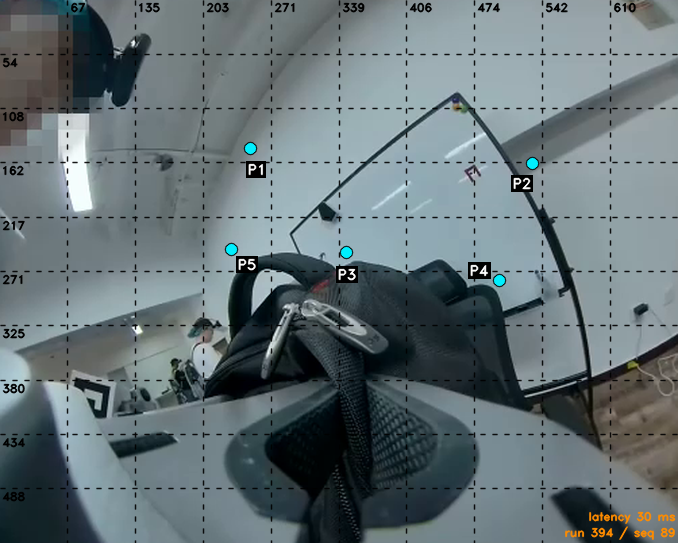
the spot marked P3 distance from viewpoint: 1.11 meters
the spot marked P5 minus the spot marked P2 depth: 1.59 meters
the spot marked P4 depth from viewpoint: 0.67 meters
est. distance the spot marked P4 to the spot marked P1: 2.18 meters
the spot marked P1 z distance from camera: 1.72 meters
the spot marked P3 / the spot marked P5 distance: 1.73 meters
